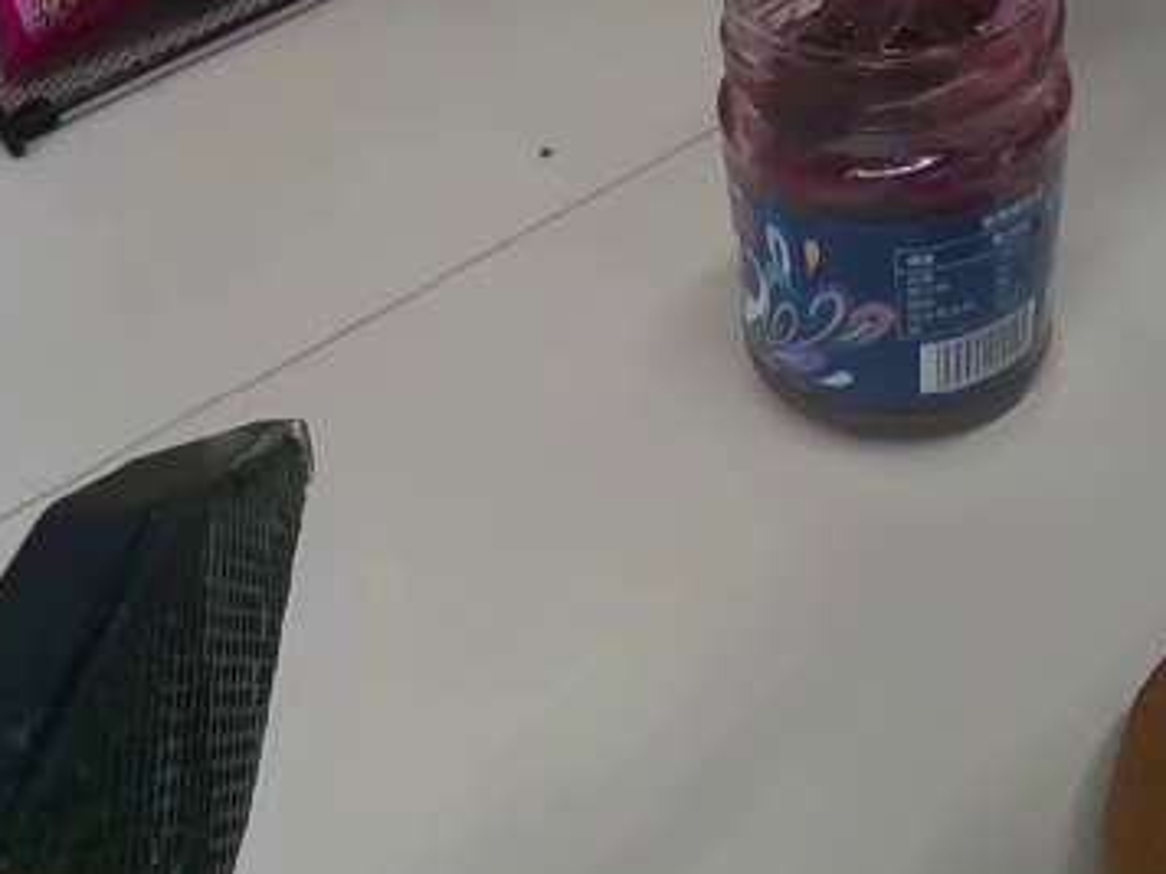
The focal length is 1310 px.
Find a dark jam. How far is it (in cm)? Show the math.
Pixel: (892, 145)
Edges: (728, 171), (1059, 185)
Apparent size = √((1059 - 728)² + (185 - 171)²) = 331 px
Actual size ≈ 5.6 cm
Depth = focal length × actual size / apparent size = 1310 × 5.6 / 331 = 22.2 cm
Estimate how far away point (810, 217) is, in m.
0.217
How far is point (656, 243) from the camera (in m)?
0.303
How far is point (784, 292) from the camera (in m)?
0.232
